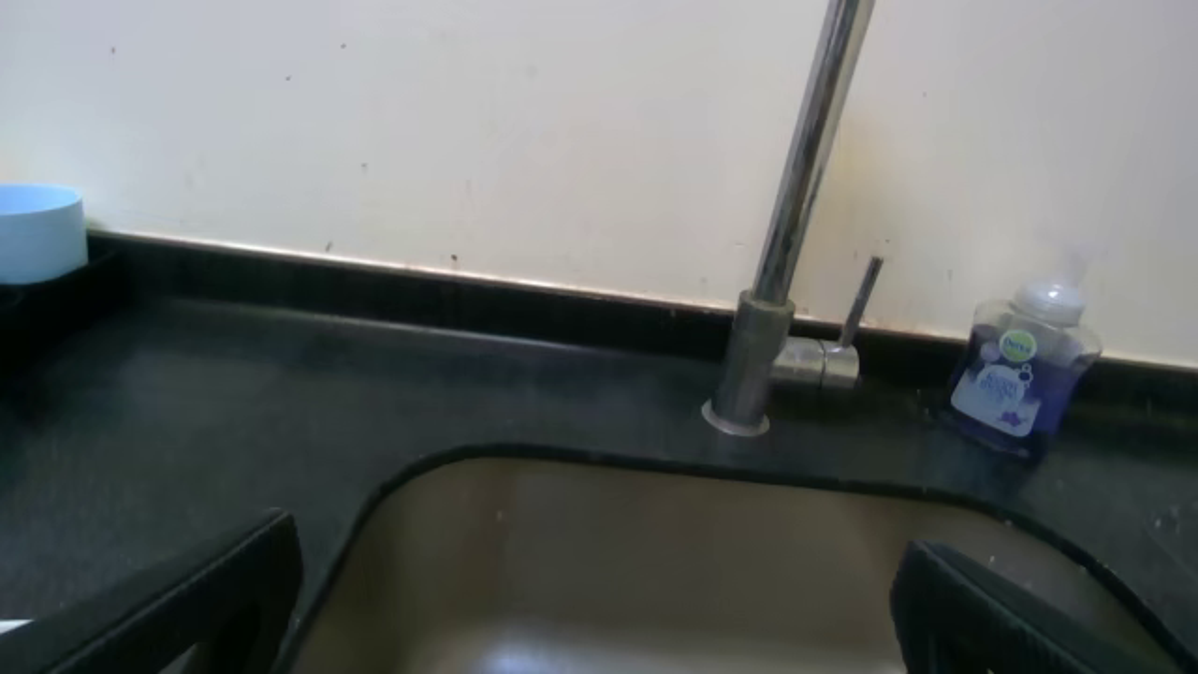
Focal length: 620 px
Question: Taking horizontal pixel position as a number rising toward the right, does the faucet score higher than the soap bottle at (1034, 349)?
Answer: no

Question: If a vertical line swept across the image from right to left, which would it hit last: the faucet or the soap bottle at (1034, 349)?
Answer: the faucet

